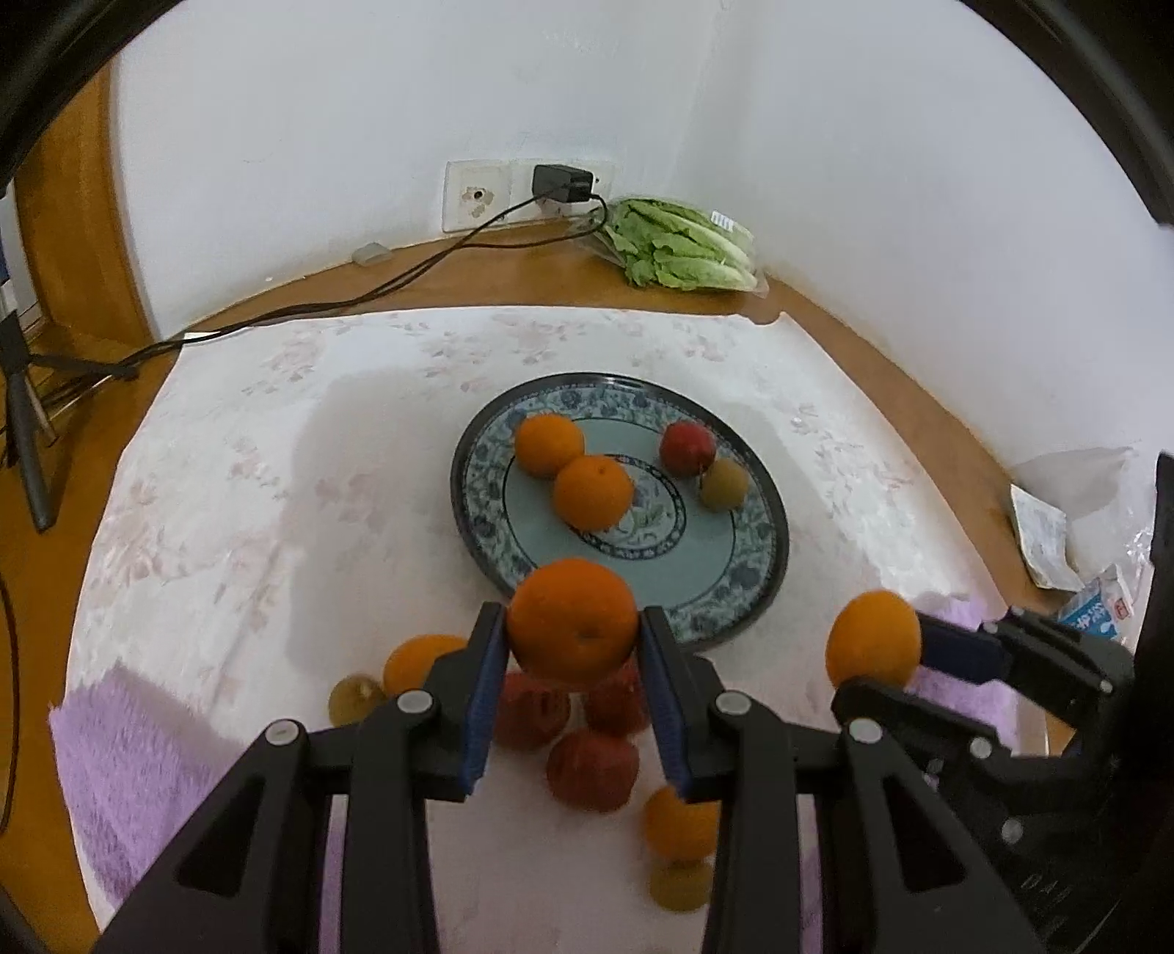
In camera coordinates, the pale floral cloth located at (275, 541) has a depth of 181 millimetres.
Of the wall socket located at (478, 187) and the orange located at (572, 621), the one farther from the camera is the wall socket.
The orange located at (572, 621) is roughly 33 millimetres across.
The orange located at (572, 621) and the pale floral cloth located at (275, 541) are 160 millimetres apart.
